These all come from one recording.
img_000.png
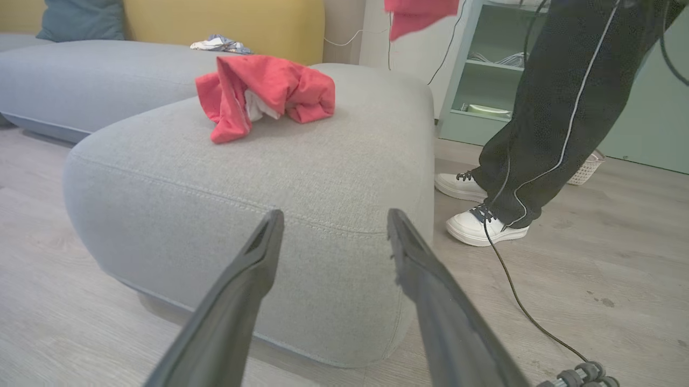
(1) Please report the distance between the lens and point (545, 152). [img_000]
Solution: 615 mm
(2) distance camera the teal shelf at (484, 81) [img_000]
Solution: 1409 mm
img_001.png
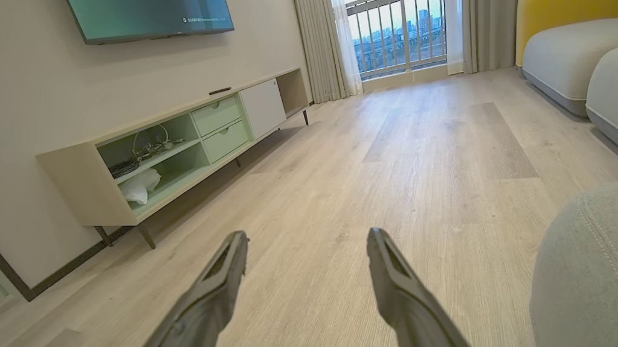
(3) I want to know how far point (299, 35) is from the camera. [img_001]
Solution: 3474 mm
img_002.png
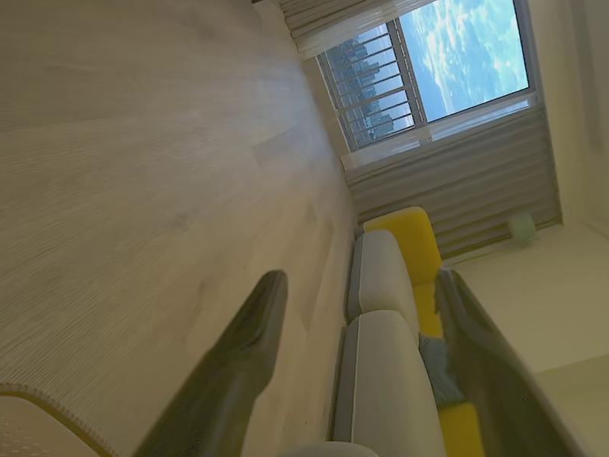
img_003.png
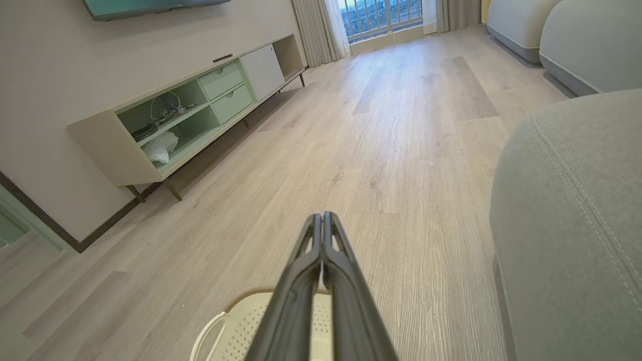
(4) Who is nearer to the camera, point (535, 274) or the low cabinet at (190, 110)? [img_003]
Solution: Point (535, 274)
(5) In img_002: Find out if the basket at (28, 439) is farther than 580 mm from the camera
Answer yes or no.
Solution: No
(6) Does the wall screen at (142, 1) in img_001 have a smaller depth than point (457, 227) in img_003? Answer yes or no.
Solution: No
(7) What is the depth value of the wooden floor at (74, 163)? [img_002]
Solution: 731 mm
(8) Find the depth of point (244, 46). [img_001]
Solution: 2496 mm
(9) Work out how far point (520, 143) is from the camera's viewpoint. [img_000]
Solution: 658 mm
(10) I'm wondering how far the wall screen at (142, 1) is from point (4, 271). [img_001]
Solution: 1383 mm
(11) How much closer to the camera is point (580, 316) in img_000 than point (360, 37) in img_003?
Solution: 2715 mm
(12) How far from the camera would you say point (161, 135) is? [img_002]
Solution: 1020 mm
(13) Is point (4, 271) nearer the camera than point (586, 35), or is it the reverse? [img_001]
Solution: Point (4, 271)
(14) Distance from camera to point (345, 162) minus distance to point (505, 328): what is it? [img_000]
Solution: -206 mm
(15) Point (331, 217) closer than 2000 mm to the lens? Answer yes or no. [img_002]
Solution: No
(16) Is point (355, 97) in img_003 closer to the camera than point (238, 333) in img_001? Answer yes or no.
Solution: No
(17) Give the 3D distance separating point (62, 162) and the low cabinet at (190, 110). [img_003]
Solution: 614 mm
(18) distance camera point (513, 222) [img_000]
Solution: 739 mm
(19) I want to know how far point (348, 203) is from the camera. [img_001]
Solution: 1229 mm
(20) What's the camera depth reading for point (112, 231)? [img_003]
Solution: 1236 mm
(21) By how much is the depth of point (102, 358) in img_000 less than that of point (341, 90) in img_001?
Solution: 3155 mm
